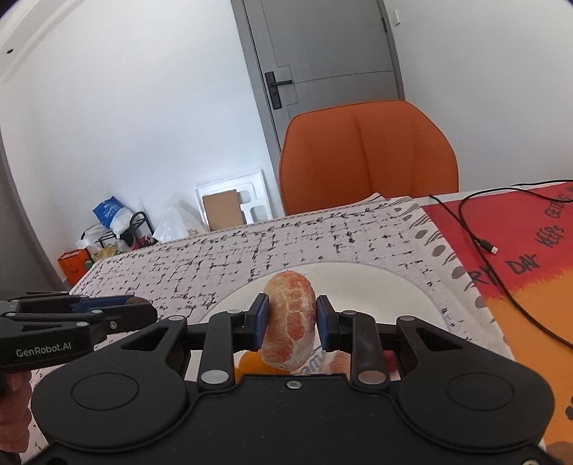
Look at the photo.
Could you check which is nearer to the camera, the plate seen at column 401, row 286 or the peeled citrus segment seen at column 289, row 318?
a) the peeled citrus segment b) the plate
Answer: a)
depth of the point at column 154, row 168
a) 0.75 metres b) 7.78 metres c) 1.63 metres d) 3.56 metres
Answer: c)
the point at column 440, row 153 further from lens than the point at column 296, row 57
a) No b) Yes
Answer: a)
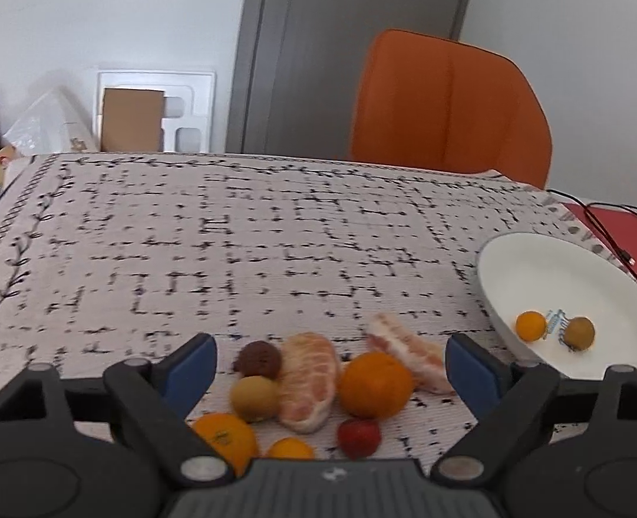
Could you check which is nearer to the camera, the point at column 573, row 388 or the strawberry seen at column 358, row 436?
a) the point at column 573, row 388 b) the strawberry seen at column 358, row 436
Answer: a)
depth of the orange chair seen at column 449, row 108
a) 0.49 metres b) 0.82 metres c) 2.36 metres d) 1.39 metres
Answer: b)
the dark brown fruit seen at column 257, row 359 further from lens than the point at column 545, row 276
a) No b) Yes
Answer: a)
